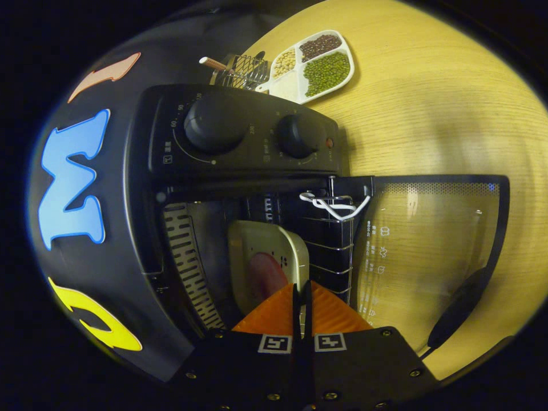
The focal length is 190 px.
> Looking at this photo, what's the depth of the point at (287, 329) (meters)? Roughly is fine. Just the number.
0.07
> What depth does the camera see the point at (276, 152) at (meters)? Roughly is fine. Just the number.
0.12
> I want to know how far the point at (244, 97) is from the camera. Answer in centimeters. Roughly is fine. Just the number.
10
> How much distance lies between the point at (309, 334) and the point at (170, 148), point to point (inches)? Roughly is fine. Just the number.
5
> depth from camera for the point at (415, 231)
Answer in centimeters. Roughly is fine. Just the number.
13
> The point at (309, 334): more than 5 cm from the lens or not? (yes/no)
Yes.
